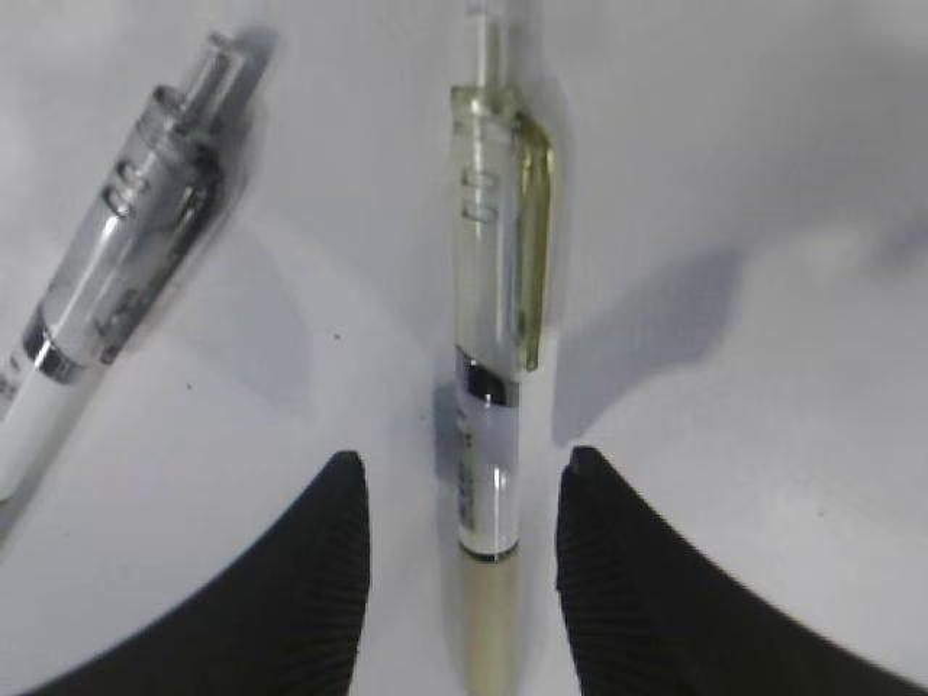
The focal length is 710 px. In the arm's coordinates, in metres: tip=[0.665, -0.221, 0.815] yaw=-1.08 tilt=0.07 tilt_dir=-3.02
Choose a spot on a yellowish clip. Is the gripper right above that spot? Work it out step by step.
Yellowish clip: at (535, 247)
Going straight down, the gripper lands at: (459, 447)
Offset right in the picture ~ 0.013 m
Offset up in the picture ~ 0.035 m
Picture right, in the arm's axes = (cos(yaw), sin(yaw)) = (cos(-1.08), sin(-1.08)) = (0.471, -0.882)
Picture up, in the arm's axes = (-sin(yaw), cos(yaw)) = (0.882, 0.471)
Move = offset right * picture right + offset up * picture up = 0.013 * (0.471, -0.882) + 0.035 * (0.882, 0.471) = (0.037, 0.005) m
Target = tip + move = (0.665, -0.221) + (0.037, 0.005) = (0.702, -0.216) m
Length of the move = sqrt(0.037**2 + 0.005**2) = 0.037 m
Lined up (within 0.02 m)? 0.037 >= 0.02, so no
